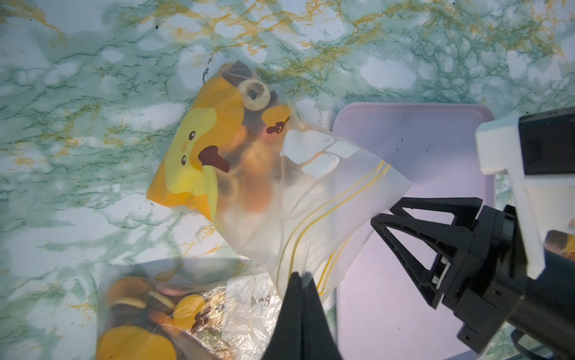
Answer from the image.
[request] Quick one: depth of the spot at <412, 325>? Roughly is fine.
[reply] Roughly 31 cm
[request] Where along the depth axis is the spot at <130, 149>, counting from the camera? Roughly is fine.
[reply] Roughly 21 cm
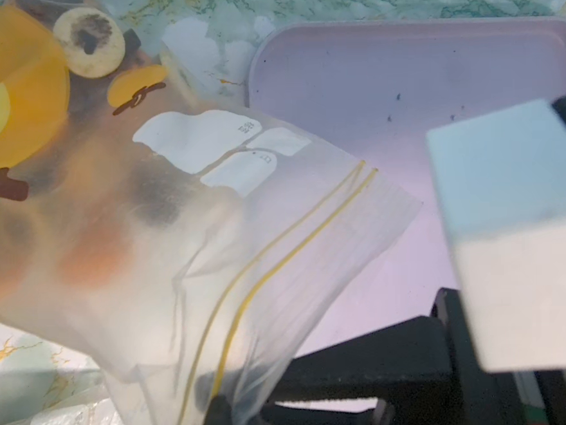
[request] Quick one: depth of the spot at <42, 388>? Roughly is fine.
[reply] Roughly 23 cm
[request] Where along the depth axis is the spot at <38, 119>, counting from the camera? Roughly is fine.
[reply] Roughly 16 cm
